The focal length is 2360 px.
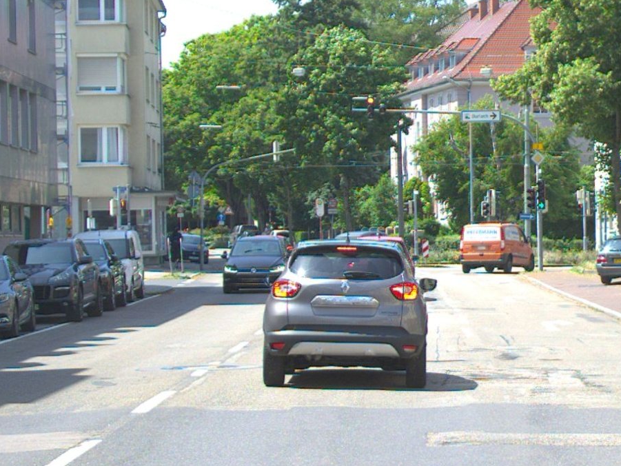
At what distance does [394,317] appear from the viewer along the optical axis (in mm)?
24224

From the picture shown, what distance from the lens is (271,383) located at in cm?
2512

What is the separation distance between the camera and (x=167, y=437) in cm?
1854

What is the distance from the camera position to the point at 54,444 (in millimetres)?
17919

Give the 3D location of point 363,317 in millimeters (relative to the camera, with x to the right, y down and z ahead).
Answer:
(547, 862, 24239)

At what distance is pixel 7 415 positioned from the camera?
2142 cm

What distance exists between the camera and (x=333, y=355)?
24.4 m

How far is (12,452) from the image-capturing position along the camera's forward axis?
58.2 feet

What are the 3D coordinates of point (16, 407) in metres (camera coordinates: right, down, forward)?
(-2.79, 1.65, 22.59)

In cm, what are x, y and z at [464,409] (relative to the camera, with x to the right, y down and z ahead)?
(142, 162, 2172)

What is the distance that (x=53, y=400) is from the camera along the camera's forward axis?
2332cm

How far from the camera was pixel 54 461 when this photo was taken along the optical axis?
16672 mm
